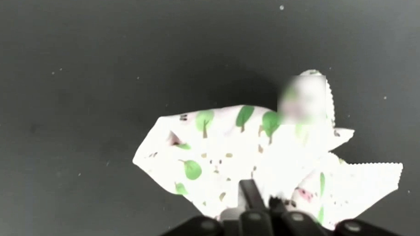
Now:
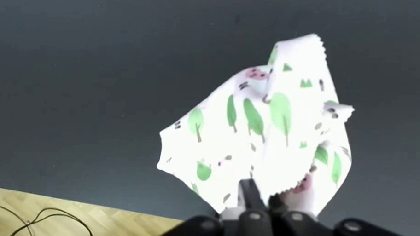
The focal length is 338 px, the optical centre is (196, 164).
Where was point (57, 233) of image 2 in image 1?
out of view
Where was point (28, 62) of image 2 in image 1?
out of view
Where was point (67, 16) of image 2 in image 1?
out of view
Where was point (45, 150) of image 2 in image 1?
out of view
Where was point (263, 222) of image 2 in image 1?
on the gripper
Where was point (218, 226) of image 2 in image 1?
on the gripper
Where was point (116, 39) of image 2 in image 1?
out of view
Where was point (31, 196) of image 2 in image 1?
out of view
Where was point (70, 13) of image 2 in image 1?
out of view
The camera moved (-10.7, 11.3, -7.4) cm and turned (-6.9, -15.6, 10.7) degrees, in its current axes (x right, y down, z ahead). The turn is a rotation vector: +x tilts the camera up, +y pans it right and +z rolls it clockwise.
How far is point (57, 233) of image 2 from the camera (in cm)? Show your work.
Match in image 1: out of view, so can't triangulate
Depth ≈ 204.3 cm
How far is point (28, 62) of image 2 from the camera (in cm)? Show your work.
Match in image 1: out of view, so can't triangulate
Depth ≈ 47.0 cm
